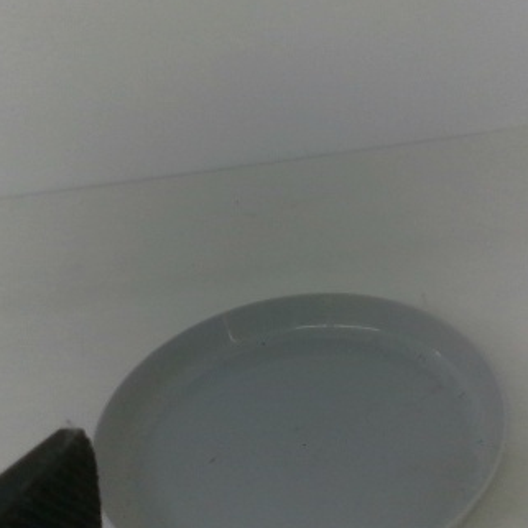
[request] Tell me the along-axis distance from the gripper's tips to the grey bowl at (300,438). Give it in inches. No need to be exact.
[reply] 8 inches ahead.
